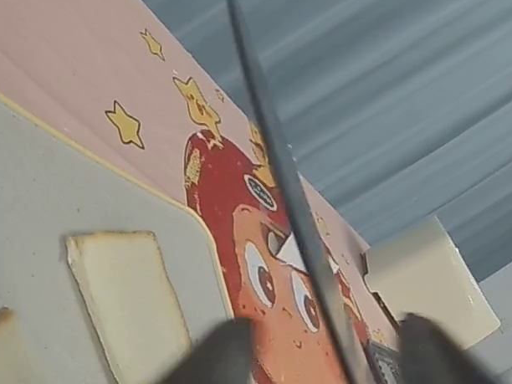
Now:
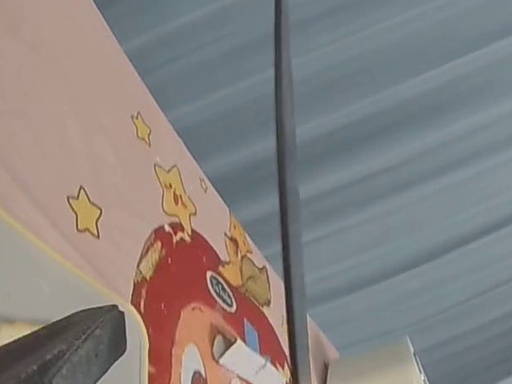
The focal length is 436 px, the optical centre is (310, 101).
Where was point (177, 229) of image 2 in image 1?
[209, 136]
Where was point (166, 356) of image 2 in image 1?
[231, 256]
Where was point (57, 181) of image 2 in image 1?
[93, 97]
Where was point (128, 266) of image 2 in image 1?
[176, 173]
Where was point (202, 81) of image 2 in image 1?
[187, 5]
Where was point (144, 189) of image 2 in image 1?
[170, 101]
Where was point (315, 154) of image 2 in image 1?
[314, 57]
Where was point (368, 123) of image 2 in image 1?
[359, 20]
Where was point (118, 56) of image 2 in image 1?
out of view
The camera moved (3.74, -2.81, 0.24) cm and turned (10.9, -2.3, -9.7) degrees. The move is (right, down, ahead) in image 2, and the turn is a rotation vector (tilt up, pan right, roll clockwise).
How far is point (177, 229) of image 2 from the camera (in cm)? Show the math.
In image 1: (209, 136)
Lens distortion: too large to triangulate
Depth ≈ 41.3 cm
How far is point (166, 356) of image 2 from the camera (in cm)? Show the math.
In image 1: (231, 256)
Lens distortion: too large to triangulate
Depth ≈ 29.1 cm
